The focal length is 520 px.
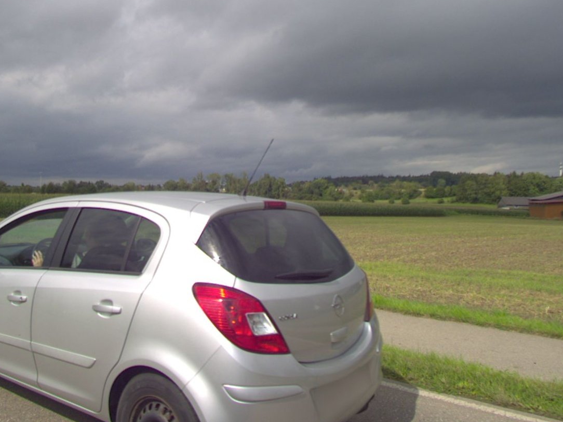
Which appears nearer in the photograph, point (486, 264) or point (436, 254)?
point (486, 264)

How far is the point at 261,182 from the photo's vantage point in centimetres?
254

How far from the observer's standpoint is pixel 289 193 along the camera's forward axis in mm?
2317

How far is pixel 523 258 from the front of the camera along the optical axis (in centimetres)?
2783

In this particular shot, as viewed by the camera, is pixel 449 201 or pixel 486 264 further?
pixel 486 264

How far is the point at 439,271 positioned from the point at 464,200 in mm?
19606

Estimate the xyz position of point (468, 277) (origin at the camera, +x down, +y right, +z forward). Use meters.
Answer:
(2.19, 6.33, 19.46)

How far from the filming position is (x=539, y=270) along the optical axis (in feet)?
72.9

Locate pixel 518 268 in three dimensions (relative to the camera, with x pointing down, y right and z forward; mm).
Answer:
(2171, 9297, 22846)

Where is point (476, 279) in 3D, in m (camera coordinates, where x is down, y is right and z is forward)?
(2.07, 6.07, 17.95)

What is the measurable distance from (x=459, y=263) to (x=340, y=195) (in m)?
23.3

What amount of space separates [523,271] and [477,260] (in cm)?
341

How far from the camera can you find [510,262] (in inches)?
1011

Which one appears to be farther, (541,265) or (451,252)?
(451,252)

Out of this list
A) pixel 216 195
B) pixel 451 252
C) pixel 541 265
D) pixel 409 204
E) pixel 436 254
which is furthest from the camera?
pixel 451 252

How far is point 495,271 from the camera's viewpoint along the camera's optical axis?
21.1 metres

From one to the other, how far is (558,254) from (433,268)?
13946 mm

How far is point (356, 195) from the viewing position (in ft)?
7.20

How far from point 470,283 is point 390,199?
618 inches

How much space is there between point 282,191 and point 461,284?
588 inches

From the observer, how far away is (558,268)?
78.1 feet

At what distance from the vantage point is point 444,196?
6.82ft

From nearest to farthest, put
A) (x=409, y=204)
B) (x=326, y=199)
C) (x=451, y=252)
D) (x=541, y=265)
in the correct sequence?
(x=409, y=204), (x=326, y=199), (x=541, y=265), (x=451, y=252)
